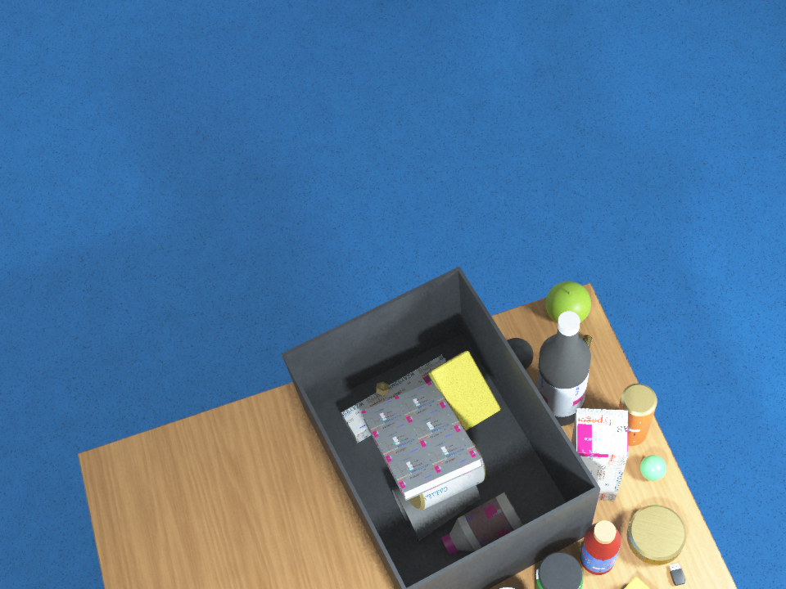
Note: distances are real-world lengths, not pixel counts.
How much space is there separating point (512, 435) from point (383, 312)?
0.304 metres

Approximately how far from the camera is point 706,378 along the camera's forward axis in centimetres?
275.1

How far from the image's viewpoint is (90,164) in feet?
10.580

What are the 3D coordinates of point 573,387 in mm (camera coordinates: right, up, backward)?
(269, -138, -1663)

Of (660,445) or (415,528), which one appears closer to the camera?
(415,528)

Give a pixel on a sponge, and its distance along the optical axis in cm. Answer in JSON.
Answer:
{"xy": [464, 389], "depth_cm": 168.0}

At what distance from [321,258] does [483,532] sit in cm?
145.6

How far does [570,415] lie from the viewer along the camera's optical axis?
1.760 metres

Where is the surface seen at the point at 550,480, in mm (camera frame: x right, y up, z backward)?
(247, -292, -1751)

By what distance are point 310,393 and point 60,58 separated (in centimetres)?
205.6

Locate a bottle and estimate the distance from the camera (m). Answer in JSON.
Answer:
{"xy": [482, 525], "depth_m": 1.666}

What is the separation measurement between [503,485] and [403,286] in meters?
1.243

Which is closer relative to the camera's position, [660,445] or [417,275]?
[660,445]

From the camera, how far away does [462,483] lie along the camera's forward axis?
1.620 meters

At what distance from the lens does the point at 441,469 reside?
1.569 metres

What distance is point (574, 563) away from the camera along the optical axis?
5.172 ft

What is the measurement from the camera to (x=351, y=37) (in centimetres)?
336.6

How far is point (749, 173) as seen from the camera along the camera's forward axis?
301.9cm

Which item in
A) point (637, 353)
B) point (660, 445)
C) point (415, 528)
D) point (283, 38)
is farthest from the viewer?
point (283, 38)
